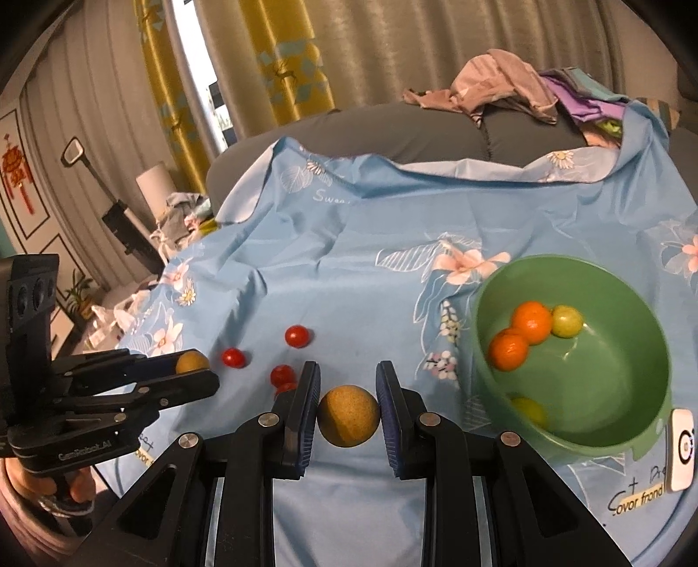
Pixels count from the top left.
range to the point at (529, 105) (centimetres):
40.4
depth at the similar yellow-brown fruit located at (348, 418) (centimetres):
9.4
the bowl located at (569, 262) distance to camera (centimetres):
21.3
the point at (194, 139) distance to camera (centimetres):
95.3
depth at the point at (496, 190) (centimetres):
49.2
